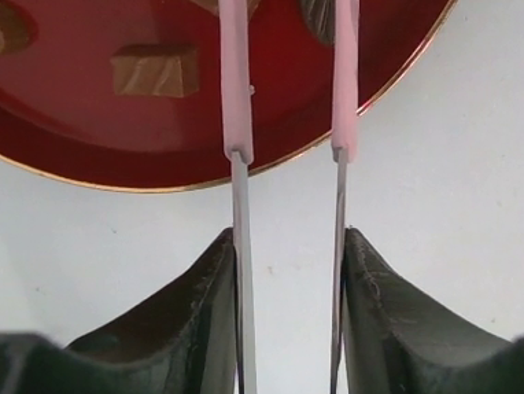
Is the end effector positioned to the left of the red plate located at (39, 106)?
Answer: no
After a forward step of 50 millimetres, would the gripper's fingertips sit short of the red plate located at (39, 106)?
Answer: yes
